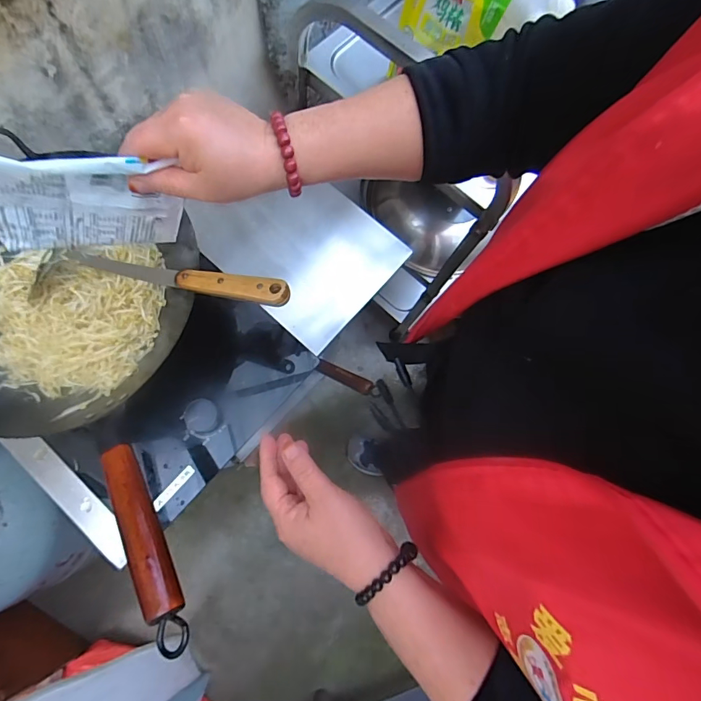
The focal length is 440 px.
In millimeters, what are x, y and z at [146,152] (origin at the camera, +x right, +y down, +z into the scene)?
(-145, -141, 293)

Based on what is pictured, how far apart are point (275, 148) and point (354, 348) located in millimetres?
1038

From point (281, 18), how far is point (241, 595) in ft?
4.320

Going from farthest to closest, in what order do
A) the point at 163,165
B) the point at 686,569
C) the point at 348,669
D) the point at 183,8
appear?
the point at 348,669, the point at 183,8, the point at 163,165, the point at 686,569

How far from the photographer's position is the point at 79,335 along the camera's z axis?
0.483 meters

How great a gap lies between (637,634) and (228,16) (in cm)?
87.1

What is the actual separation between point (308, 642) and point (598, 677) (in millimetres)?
1148

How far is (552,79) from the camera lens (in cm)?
31.8

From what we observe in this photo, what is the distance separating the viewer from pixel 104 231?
35.5 centimetres

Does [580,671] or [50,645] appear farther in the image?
[50,645]

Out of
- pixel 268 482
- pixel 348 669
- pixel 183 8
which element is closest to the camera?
pixel 268 482

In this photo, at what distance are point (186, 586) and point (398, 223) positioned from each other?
104.8 centimetres

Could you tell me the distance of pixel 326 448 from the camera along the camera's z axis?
1261mm

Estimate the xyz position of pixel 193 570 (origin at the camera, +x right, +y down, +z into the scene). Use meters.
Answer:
(-0.424, 0.581, 1.162)

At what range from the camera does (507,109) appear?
0.339 meters

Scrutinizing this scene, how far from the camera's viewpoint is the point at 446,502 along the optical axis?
309mm

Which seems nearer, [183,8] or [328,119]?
[328,119]

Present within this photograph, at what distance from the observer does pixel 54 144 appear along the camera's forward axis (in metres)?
0.590

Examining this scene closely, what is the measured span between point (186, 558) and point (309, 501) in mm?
1016

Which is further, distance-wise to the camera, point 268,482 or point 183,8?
point 183,8

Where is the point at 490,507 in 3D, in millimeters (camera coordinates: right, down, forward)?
(77, 87, 255)

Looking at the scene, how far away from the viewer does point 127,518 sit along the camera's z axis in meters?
0.368

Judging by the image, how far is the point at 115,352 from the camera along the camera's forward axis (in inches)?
19.40
